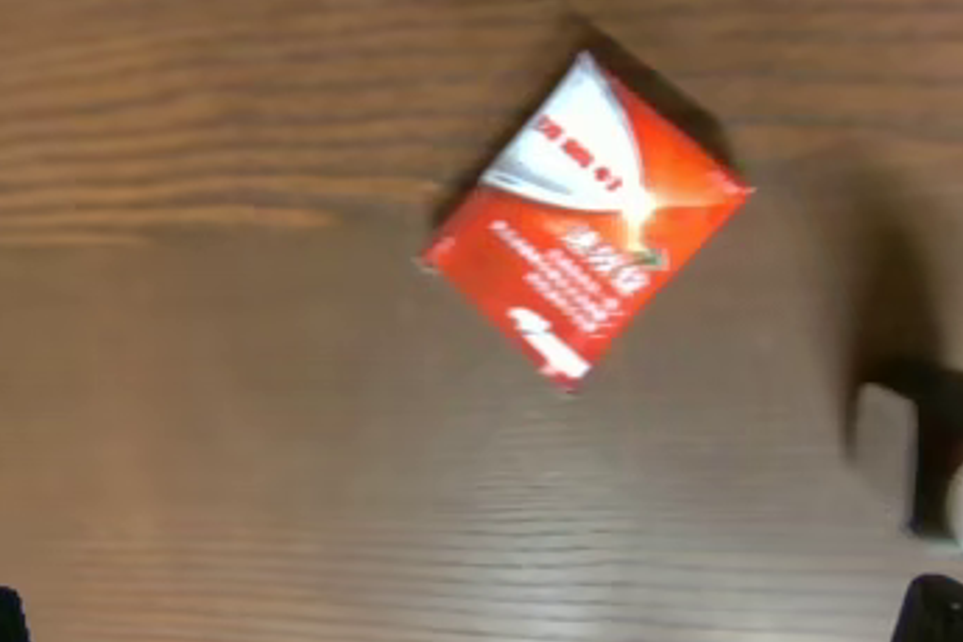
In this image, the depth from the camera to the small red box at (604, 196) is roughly 286 mm.
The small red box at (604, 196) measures 84 mm across.
